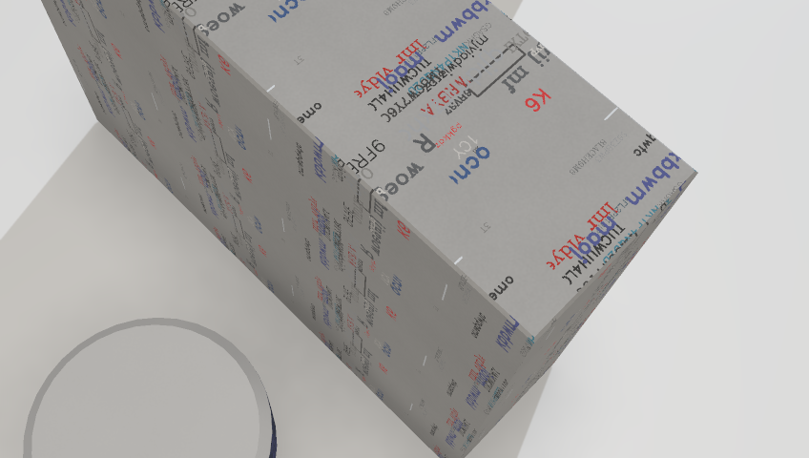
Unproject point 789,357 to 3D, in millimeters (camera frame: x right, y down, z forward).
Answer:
(157, 52, 394)

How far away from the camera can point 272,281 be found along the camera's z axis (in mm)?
375

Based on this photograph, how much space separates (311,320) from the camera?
370 mm

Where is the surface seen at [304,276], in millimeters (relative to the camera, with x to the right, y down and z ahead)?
(-34, 16, 329)

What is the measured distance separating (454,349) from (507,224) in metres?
0.051

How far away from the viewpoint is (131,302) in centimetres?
38.7

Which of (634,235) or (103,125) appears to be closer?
(634,235)

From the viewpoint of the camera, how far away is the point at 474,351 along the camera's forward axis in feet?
0.807

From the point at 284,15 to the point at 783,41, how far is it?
0.302 m

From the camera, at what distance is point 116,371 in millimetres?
340

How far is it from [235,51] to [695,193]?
0.252 metres

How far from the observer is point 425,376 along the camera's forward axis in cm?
30.0

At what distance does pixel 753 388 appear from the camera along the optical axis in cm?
38.8

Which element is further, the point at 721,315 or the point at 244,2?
the point at 721,315

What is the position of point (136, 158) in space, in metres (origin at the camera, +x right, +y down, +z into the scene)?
(-0.113, -0.030, 0.411)

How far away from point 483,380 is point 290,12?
4.22 inches

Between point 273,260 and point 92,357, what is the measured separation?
72mm

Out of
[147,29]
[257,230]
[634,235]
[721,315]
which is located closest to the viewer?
[634,235]

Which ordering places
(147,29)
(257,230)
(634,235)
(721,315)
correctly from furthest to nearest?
(721,315) > (257,230) > (147,29) > (634,235)

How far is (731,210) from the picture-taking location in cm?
41.9

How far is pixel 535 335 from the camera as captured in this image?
0.211 meters

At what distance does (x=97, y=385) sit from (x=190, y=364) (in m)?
0.032

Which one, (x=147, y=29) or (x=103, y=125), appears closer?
(x=147, y=29)
